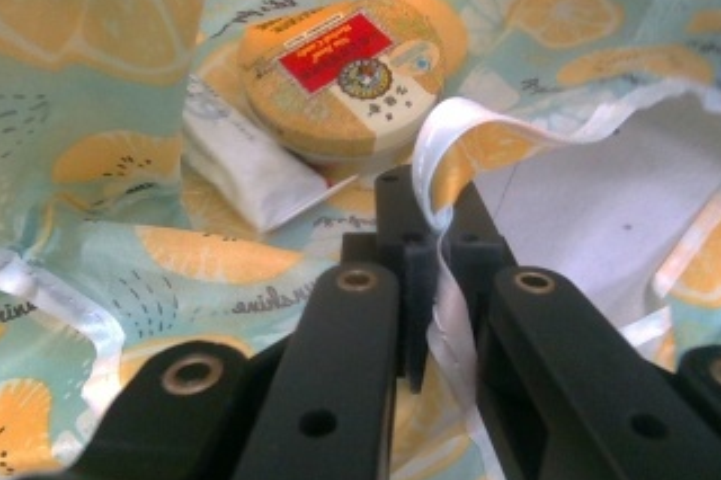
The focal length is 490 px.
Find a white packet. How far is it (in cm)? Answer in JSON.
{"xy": [246, 172], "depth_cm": 17.3}
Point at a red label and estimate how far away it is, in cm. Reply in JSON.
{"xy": [330, 52], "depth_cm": 18.7}
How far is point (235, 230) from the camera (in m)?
0.17
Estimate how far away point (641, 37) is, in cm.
20.2
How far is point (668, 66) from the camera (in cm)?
19.6
